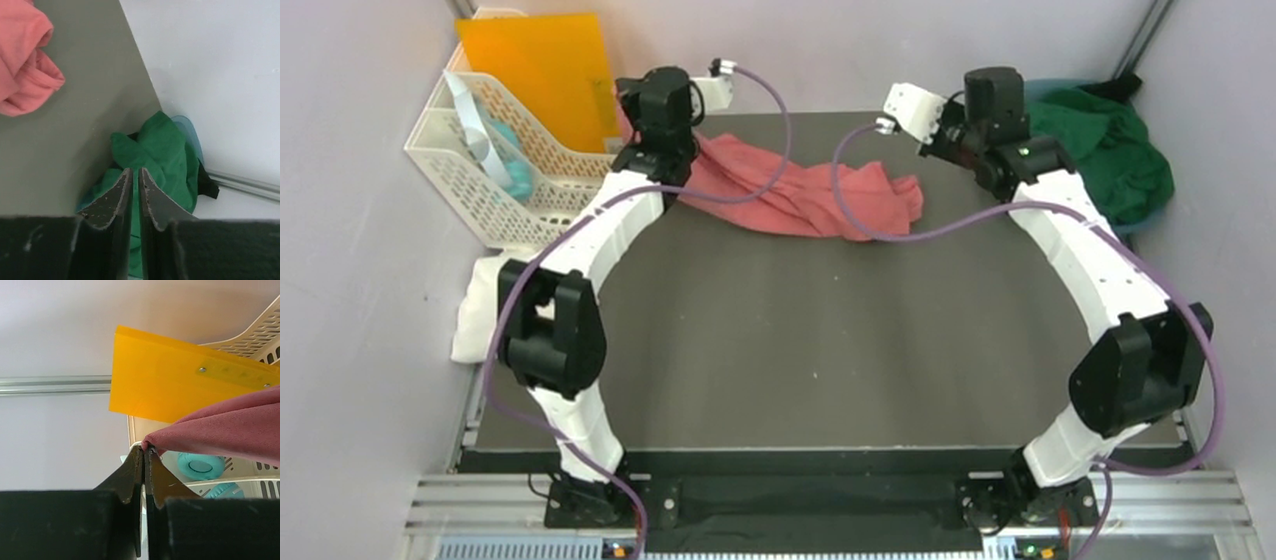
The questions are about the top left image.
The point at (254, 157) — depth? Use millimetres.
around 505 millimetres
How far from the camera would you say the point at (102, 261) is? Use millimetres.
around 41 millimetres
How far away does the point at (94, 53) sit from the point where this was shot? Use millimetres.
around 408 millimetres
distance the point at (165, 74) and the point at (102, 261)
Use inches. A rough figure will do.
around 19 inches
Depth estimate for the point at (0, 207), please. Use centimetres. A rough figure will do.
around 33 centimetres
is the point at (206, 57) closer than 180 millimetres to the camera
no
